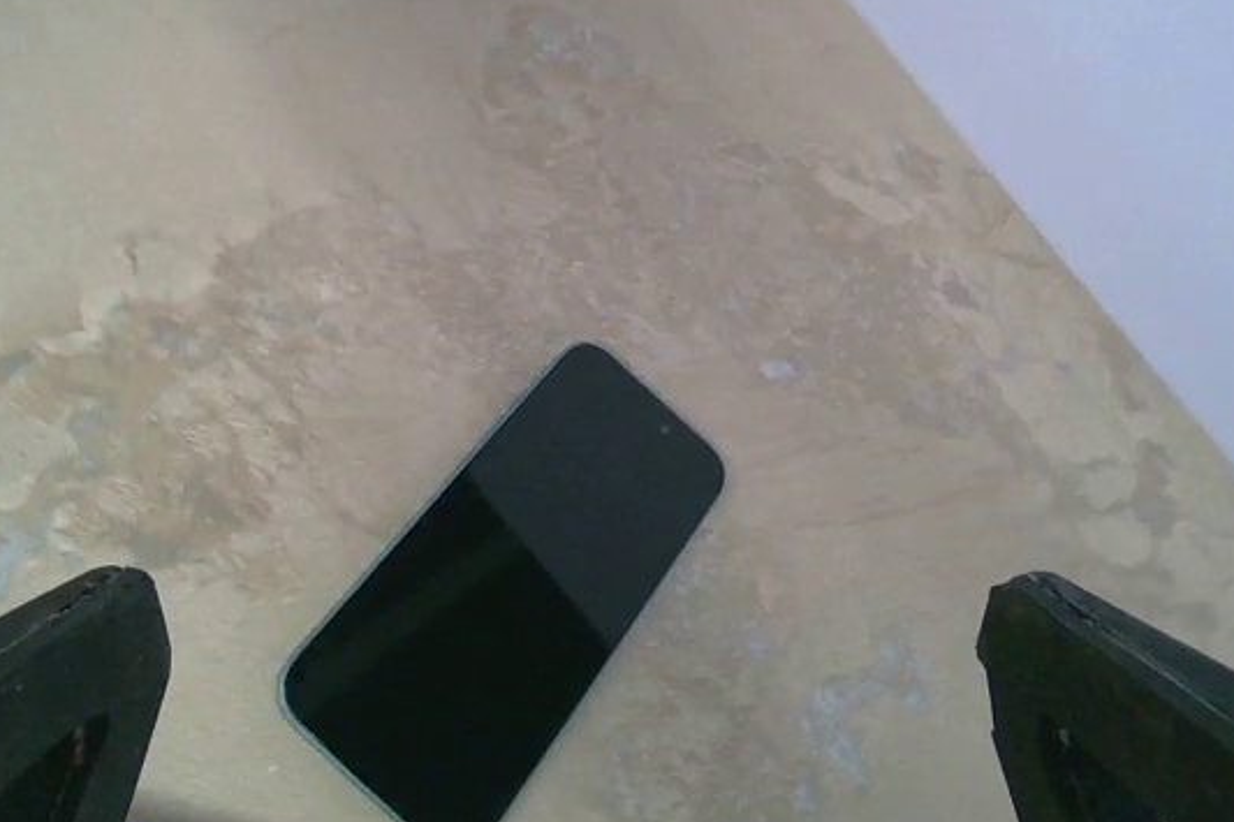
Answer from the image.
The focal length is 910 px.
- What length does the glossy dark phone have? (Unit: centimetres) Just the number.
= 14.5
- Is the glossy dark phone more than 10cm wide, edge to edge?
= No
